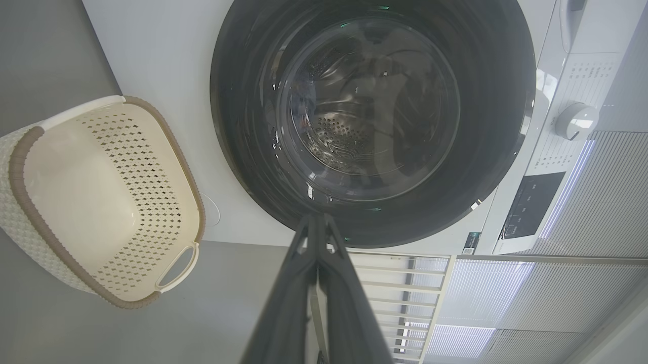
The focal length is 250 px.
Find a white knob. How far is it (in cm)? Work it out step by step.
Position in the image: (577, 122)
Opposite edges: (569, 139), (584, 103)
Apparent size = √((584 − 569)² + (139 − 103)²) = 39 px
Physical size ≈ 5.2 cm
Distance = focal length × physical size / apparent size = 250 × 5.2 / 39 = 33.3 cm
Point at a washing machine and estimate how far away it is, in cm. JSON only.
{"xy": [356, 110], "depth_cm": 39.9}
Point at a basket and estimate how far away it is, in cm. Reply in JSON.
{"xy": [102, 214], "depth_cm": 41.3}
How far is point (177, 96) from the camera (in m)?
0.409
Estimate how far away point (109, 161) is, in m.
0.418
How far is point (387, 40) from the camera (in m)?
0.339
